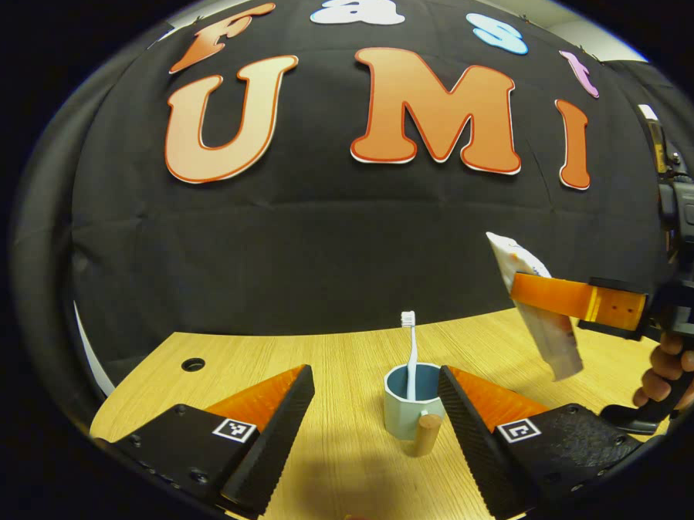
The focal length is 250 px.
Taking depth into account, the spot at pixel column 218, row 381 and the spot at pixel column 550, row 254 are 34.5 inches apart.
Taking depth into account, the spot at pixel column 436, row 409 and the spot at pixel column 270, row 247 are 16.7 inches apart.
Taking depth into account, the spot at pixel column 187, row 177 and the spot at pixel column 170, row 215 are 4.1 inches apart.
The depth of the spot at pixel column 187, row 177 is 16.3 inches.
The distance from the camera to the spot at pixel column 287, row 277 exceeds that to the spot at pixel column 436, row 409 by 11.3 inches.
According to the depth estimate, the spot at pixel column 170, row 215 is 17.3 inches from the camera.
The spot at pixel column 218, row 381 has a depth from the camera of 15.3 inches.
